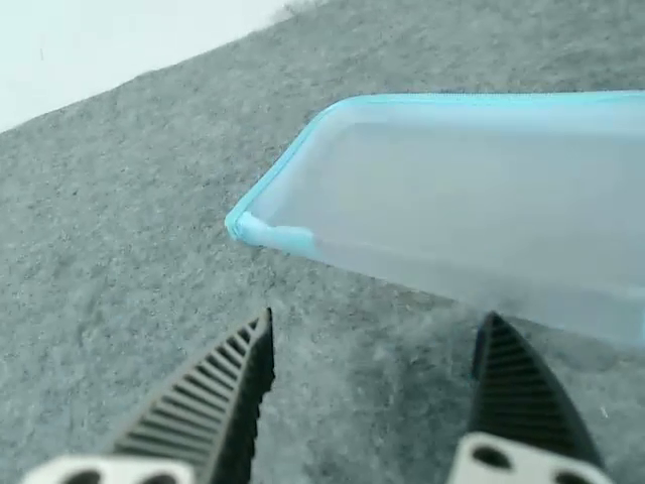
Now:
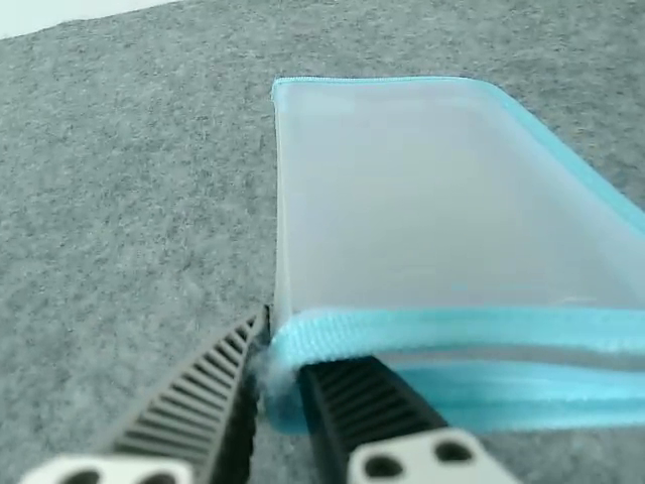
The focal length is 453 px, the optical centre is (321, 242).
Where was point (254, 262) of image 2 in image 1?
[330, 276]
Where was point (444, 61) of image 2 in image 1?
[492, 64]
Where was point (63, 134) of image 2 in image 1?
[153, 177]
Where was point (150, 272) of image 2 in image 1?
[241, 293]
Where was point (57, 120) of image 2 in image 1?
[146, 165]
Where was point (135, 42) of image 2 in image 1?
[202, 85]
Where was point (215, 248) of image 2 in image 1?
[294, 267]
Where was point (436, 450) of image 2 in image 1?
on the gripper
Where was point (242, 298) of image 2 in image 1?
[322, 311]
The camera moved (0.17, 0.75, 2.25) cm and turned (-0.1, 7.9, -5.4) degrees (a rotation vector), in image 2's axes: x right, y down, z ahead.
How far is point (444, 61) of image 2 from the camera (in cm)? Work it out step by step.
Match in image 1: (492, 64)
Lens distortion: small
Without the rotation = (492, 64) rotated by (0.1, -7.9, 5.4) degrees = (439, 84)
Parallax in y = 84 − 61 = 23 px
Pixels from centre = 84 − 242 = -158 px
Depth = (focal length × move down − pixels from centre × move ahead) / parallax = (453 × 0.75 − (-158) × 2.25) / 23 = (339.75 − (-355.5)) / 23 = 695.25 / 23 = 30.2 cm
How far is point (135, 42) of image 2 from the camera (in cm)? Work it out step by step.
Match in image 1: (202, 85)
Lens distortion: small
Without the rotation = (202, 85) rotated by (0.1, -7.9, 5.4) degrees = (149, 63)
Parallax in y = 63 − 42 = 21 px
Pixels from centre = 63 − 242 = -179 px
Depth = (focal length × move down − pixels from centre × move ahead) / parallax = (453 × 0.75 − (-179) × 2.25) / 21 = (339.75 − (-402.75)) / 21 = 742.5 / 21 = 35.4 cm
